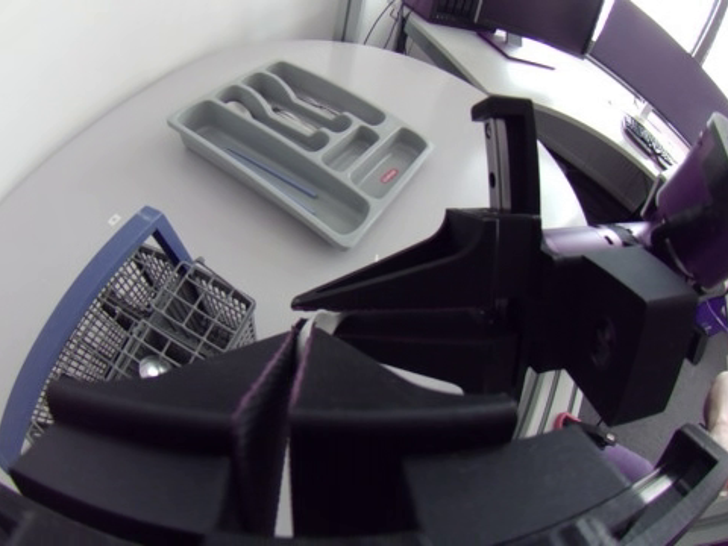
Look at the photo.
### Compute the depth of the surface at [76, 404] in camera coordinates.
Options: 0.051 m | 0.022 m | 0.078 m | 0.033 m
0.033 m

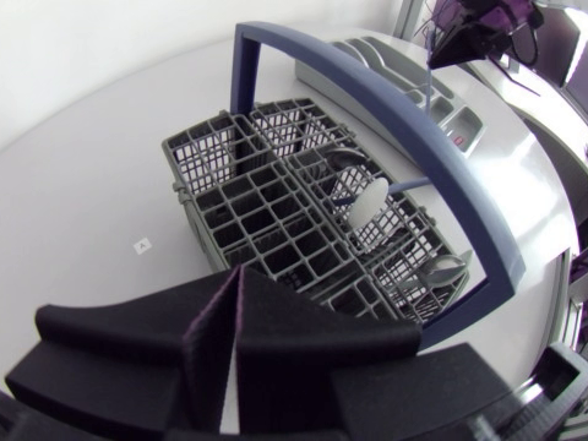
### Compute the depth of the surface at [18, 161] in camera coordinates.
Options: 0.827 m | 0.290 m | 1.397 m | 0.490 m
0.290 m

